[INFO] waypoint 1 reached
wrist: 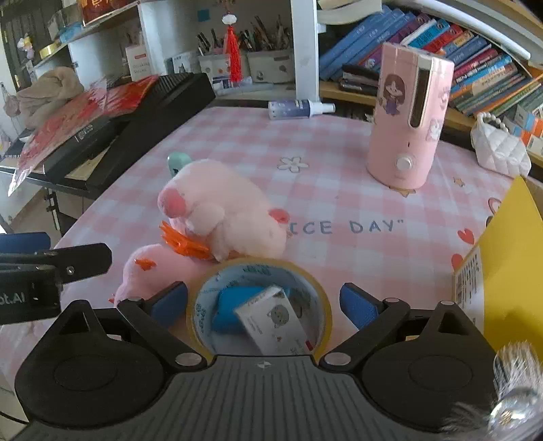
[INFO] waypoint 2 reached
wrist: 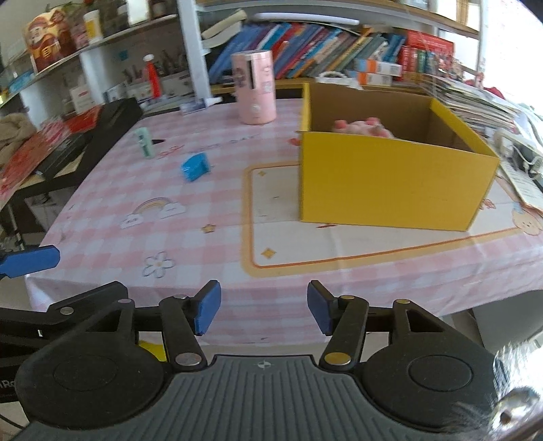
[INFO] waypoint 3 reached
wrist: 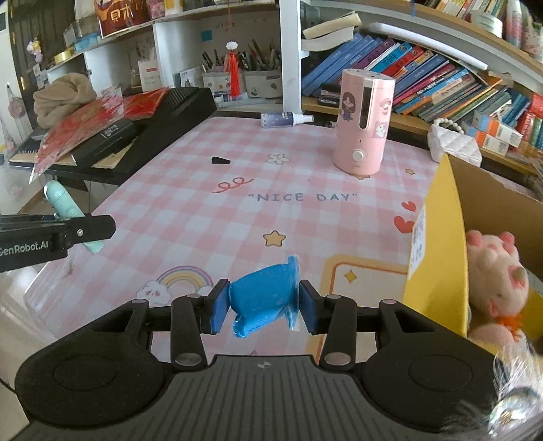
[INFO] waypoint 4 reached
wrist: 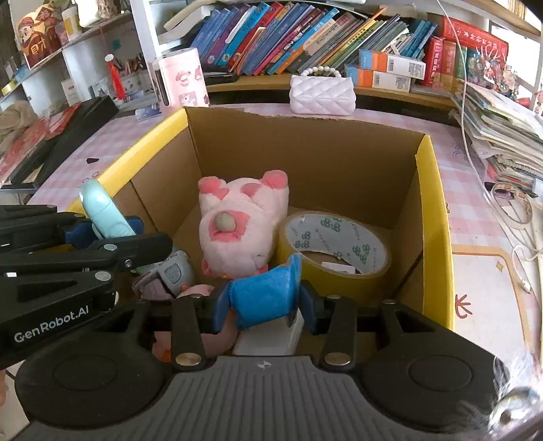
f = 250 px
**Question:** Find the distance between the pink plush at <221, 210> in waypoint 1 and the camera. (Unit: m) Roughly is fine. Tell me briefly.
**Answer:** Estimated at 0.18 m.

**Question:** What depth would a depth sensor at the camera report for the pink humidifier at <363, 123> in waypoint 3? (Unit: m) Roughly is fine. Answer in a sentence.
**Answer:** The camera is 0.32 m from the pink humidifier at <363, 123> in waypoint 3.

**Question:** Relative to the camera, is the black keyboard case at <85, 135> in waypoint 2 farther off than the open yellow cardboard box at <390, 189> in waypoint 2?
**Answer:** Yes.

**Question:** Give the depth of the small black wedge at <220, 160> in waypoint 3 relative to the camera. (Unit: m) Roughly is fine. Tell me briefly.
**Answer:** Approximately 0.43 m.

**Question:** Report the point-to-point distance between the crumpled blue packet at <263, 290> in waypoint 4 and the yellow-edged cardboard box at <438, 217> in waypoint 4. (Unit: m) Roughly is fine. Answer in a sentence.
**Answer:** I get 0.10 m.

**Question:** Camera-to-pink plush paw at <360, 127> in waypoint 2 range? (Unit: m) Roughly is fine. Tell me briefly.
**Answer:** Somewhere near 0.33 m.

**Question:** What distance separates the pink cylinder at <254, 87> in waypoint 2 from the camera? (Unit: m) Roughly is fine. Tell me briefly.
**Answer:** 0.47 m.

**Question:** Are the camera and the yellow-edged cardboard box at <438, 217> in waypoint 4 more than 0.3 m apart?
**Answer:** No.

